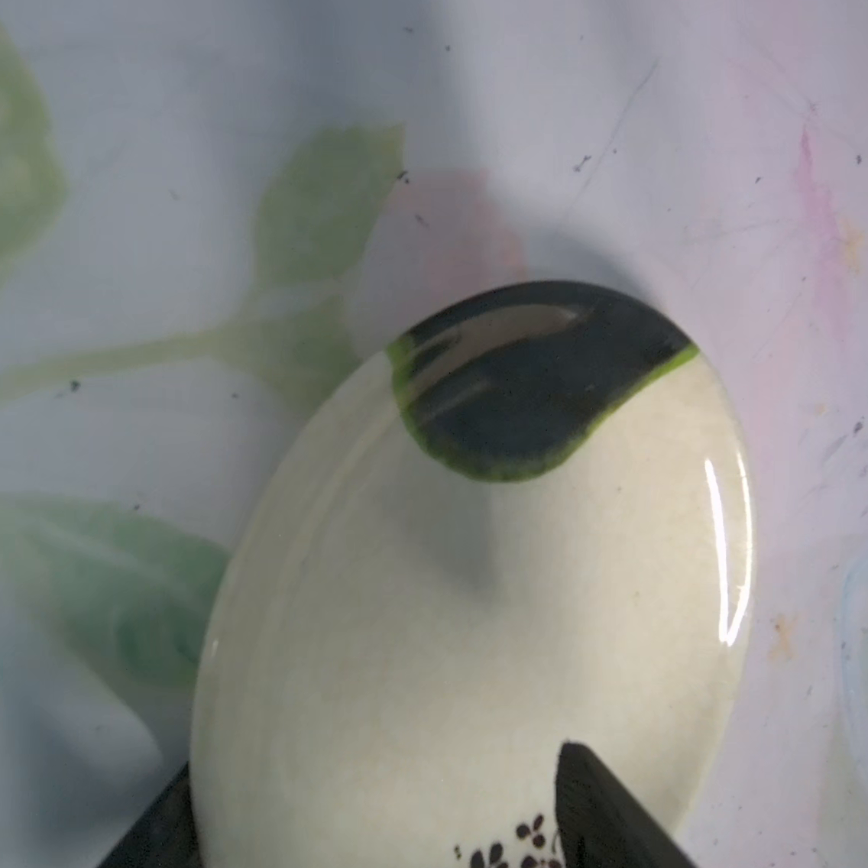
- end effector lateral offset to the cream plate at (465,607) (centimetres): right by 1.7
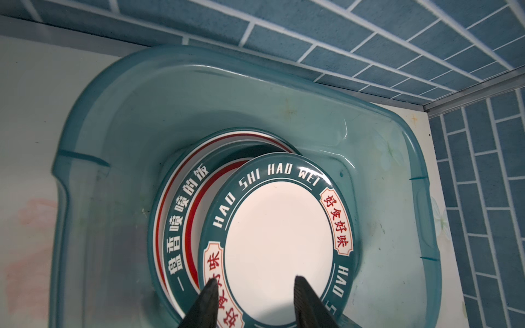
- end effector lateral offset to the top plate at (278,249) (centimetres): right by 2.3
